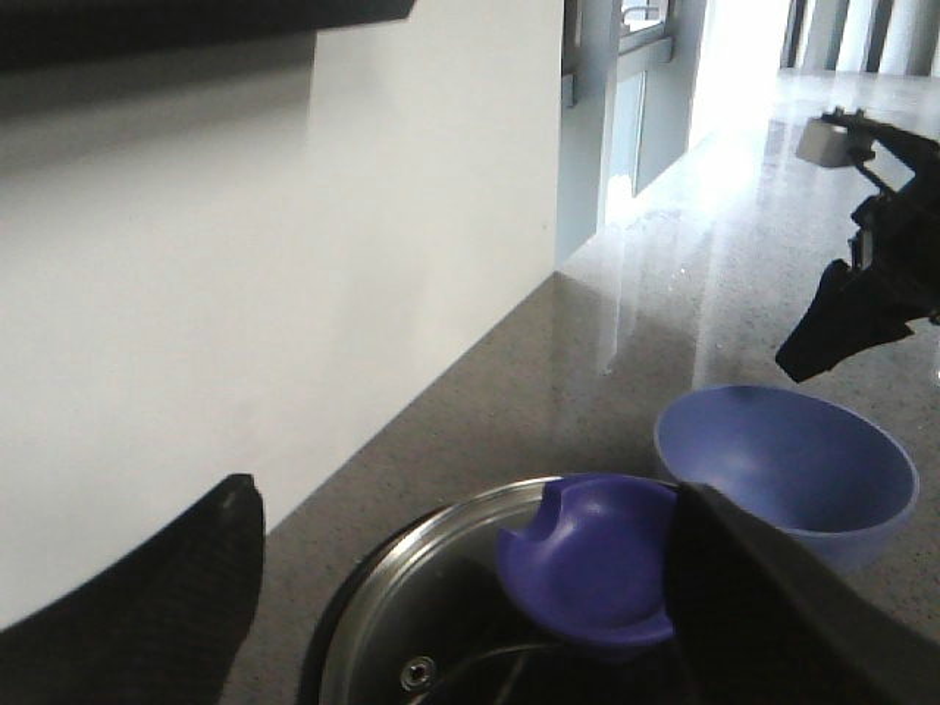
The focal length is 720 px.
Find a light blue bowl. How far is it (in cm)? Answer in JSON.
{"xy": [790, 456], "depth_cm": 50.0}
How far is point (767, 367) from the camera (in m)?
0.650
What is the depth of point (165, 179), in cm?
35.0
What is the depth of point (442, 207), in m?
0.583
